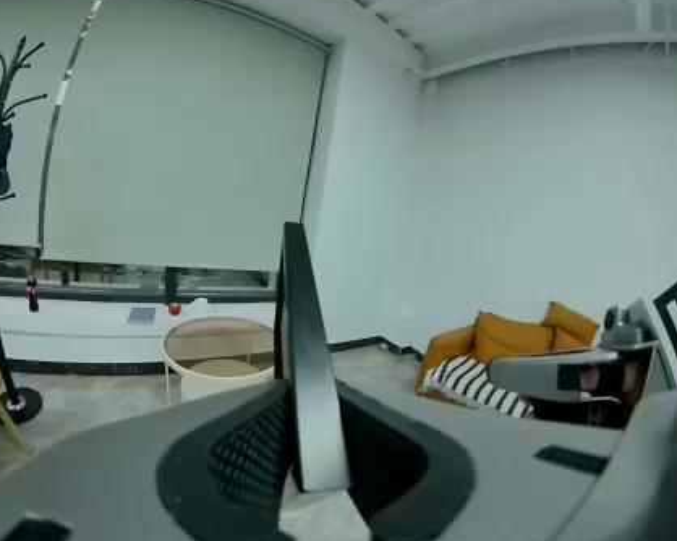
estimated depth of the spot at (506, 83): 1525 mm.
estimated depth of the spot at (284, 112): 1537 mm.
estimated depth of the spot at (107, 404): 884 mm.
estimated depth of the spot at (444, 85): 1933 mm.
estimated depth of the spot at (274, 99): 1472 mm.
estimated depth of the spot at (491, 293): 1757 mm.
